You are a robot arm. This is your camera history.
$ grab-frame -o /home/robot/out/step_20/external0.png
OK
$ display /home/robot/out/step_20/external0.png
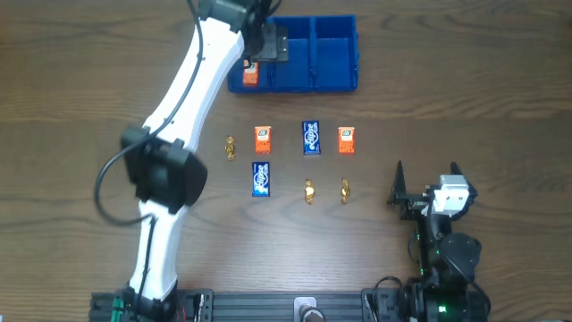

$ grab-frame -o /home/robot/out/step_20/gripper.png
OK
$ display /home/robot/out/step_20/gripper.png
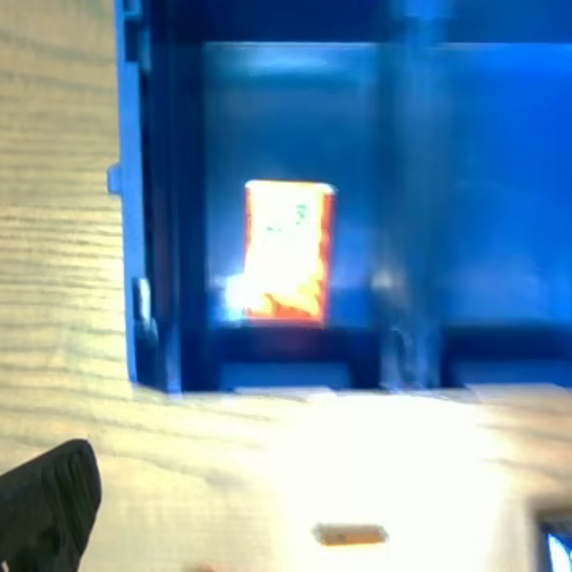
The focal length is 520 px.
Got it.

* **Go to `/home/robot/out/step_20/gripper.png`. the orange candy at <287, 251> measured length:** 5.8 centimeters
